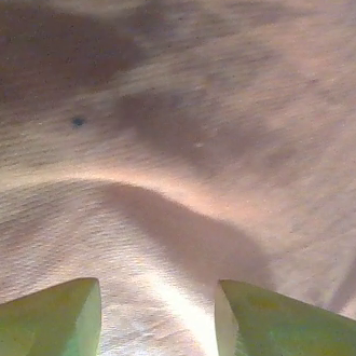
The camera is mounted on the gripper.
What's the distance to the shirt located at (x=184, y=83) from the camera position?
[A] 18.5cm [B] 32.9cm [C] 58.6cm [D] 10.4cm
D

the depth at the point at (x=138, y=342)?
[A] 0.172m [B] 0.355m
A

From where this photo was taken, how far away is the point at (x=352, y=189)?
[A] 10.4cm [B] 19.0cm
B

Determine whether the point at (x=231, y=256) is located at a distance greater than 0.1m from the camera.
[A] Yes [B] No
A

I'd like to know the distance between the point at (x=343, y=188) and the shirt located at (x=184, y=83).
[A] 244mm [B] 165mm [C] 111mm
C

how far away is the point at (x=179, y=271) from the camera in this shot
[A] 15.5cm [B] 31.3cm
A

